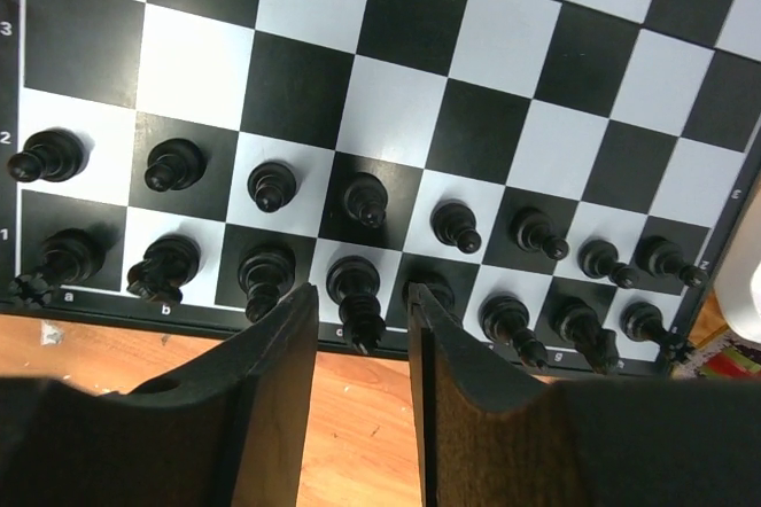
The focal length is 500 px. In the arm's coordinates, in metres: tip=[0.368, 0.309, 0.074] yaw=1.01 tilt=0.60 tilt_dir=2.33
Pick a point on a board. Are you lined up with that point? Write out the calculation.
Board: at (567, 85)
Spot straight below the gripper: (352, 260)
Gap right in the picture ≈ 0.076 m
Gap up in the picture ≈ 0.061 m
Picture right, in the arm's axes = (cos(yaw), sin(yaw)) = (cos(1.01), sin(1.01)) = (0.532, 0.847)
Picture up, in the arm's axes = (-sin(yaw), cos(yaw)) = (-0.847, 0.532)
Move = gap right × picture right + gap up × picture up = 0.076 × (0.532, 0.847) + 0.061 × (-0.847, 0.532) = (-0.011, 0.097) m
Target = tip + move = (0.368, 0.309) + (-0.011, 0.097) = (0.357, 0.406) m
Length of the move = √((-0.011)² + 0.097²) = 0.098 m
Lined up (within 0.02 m)? 0.098 ≥ 0.02, so no
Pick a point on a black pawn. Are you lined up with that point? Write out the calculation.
Black pawn: at (51, 160)
Spot straight below the gripper: (352, 260)
Gap right in the picture ≈ -0.090 m
Gap up in the picture ≈ 0.039 m
Picture right, in the arm's axes = (cos(yaw), sin(yaw)) = (cos(1.01), sin(1.01)) = (0.532, 0.847)
Picture up, in the arm's axes = (-sin(yaw), cos(yaw)) = (-0.847, 0.532)
Move = gap right × picture right + gap up × picture up = -0.090 × (0.532, 0.847) + 0.039 × (-0.847, 0.532) = (-0.081, -0.055) m
Target = tip + move = (0.368, 0.309) + (-0.081, -0.055) = (0.287, 0.254) m
Length of the move = √((-0.081)² + (-0.055)²) = 0.098 m
Lined up (within 0.02 m)? 0.098 ≥ 0.02, so no
